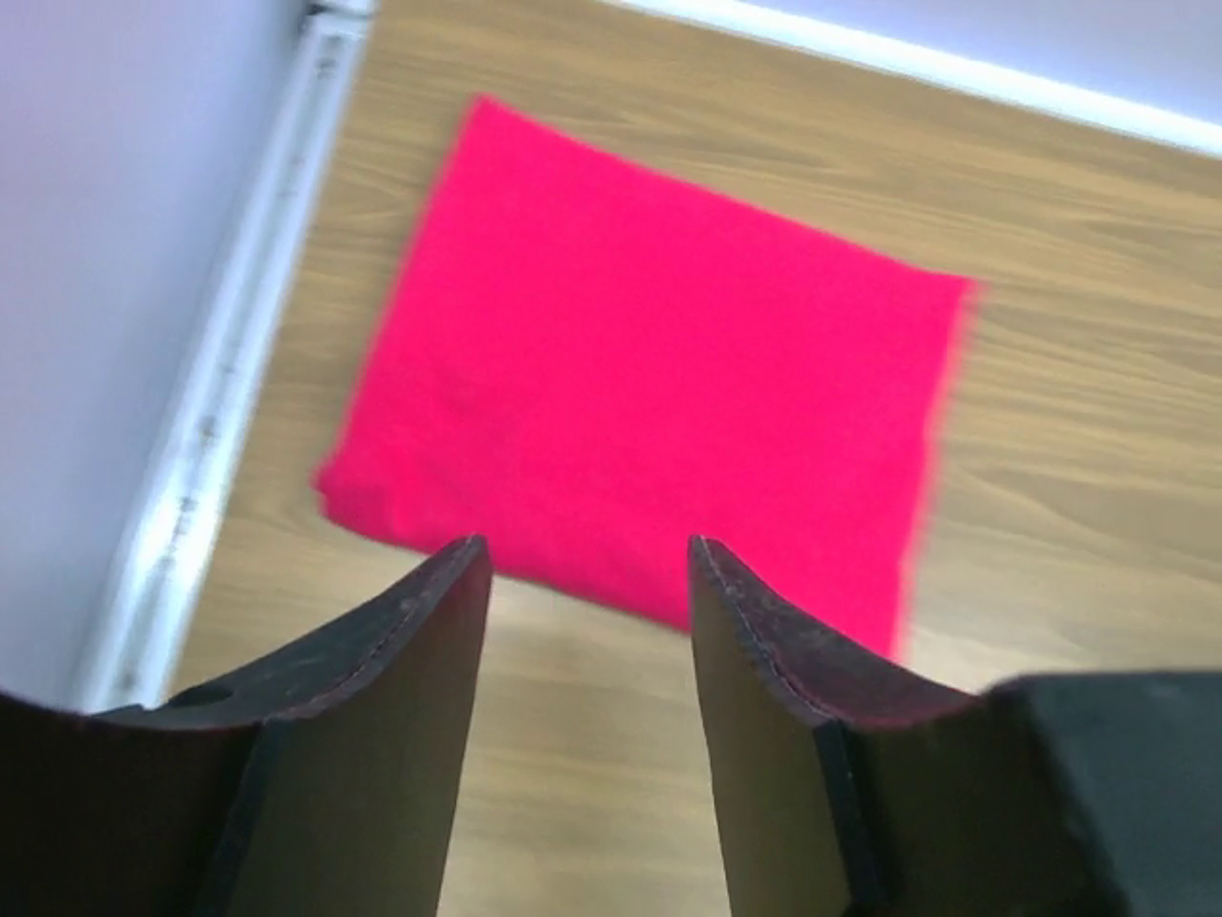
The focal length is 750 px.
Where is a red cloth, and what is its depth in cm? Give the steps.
Position in the image: (625, 362)
Opposite edges: (390, 303), (916, 503)
Apparent size = sqrt((916 - 390)^2 + (503 - 303)^2) = 563 px
True size ≈ 26.9 cm
Distance = focal length * true size / apparent size = 750 * 26.9 / 563 = 35.8 cm
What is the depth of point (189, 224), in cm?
34.3
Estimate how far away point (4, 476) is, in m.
0.265
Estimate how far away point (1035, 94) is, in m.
0.443
